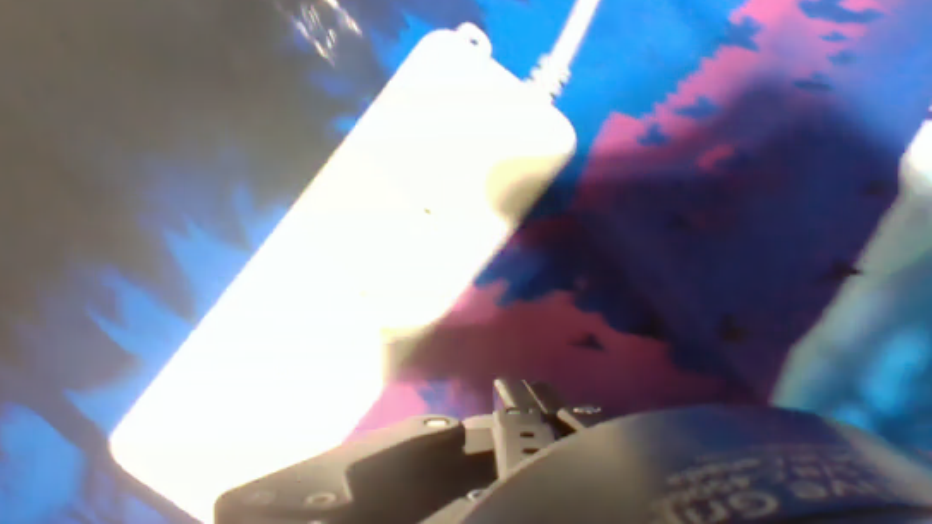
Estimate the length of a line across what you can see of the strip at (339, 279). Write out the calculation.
True span ≈ 7.5 cm
Endpoints: (275, 229), (412, 336)
Span in pixels = √((412 − 275)² + (336 − 229)²) = 174 px
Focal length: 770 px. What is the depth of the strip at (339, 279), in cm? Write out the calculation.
Distance = focal length × true span ÷ span in pixels = 770 × 7.5 ÷ 174 = 33.2 cm
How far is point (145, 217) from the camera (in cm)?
33.0
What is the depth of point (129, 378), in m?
0.342
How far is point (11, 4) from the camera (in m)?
0.316
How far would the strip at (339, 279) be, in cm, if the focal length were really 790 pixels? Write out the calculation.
Distance = focal length × true span ÷ span in pixels = 790 × 7.5 ÷ 174 = 34.1 cm
